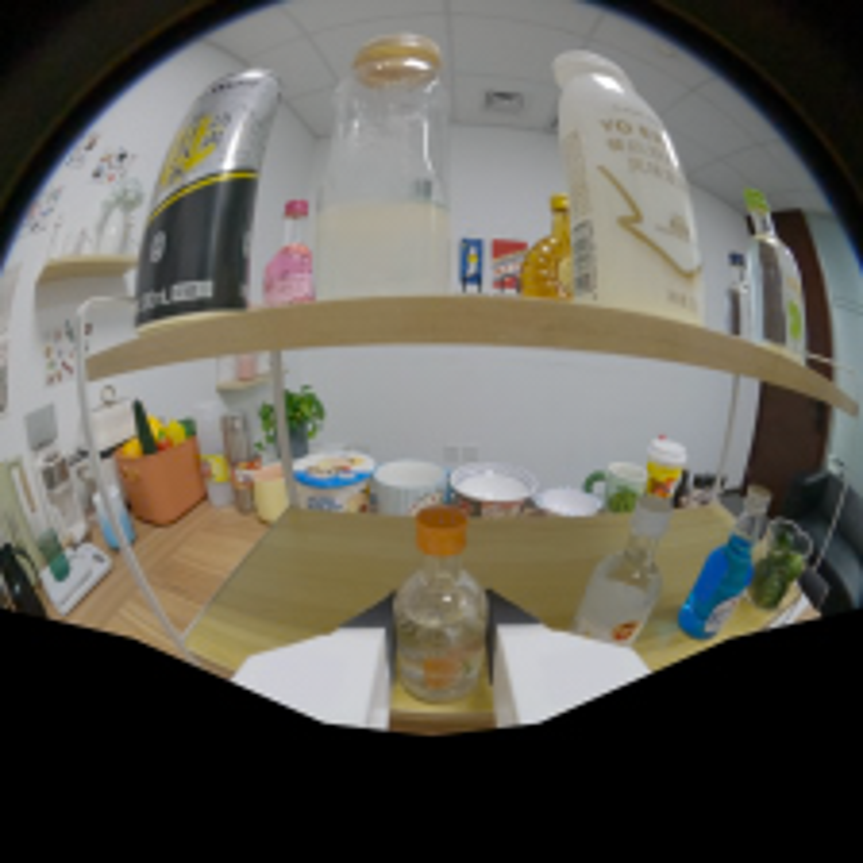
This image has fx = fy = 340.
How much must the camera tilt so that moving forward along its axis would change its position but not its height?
16°.
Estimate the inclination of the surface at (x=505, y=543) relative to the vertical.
90°.
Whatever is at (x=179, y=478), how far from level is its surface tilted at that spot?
83°.
